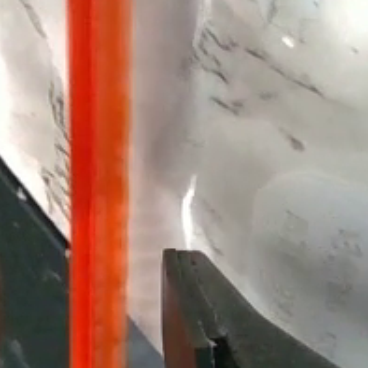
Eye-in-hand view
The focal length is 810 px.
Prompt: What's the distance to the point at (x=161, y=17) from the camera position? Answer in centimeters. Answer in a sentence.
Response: The point at (x=161, y=17) lies at roughly 16.2 centimeters from the camera.

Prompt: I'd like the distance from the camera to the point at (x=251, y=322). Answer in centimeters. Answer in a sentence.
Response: The point at (x=251, y=322) is at a depth of 10.7 centimeters.

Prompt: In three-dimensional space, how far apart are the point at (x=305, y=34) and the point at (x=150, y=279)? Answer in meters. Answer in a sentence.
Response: The point at (x=305, y=34) and the point at (x=150, y=279) are 0.072 meters apart.

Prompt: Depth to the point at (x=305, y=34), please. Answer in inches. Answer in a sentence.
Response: Seen from the camera, the point at (x=305, y=34) lies at a depth of 5.6 inches.

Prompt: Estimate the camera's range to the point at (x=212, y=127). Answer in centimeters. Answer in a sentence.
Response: The point at (x=212, y=127) is at a depth of 16.3 centimeters.

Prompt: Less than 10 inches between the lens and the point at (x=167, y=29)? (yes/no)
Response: Yes.

